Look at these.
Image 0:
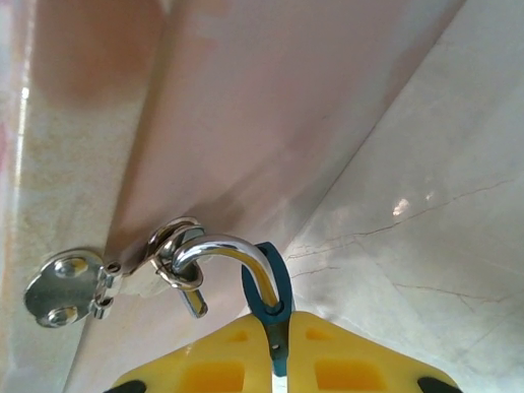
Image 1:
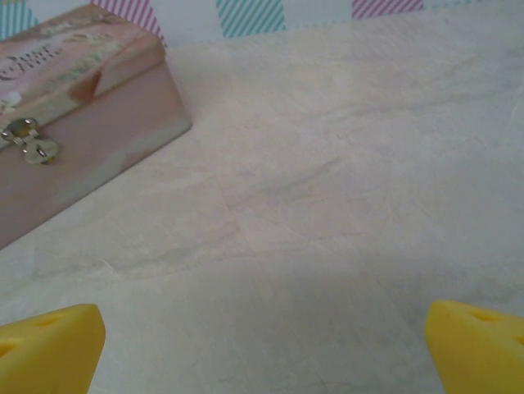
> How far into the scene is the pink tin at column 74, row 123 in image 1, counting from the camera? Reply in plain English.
I'd estimate 238 millimeters.
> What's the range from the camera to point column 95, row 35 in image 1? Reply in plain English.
277 millimeters, roughly.
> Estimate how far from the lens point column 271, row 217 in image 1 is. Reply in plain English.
Close to 227 millimeters.
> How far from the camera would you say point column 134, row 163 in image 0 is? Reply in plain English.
The depth is 59 millimeters.
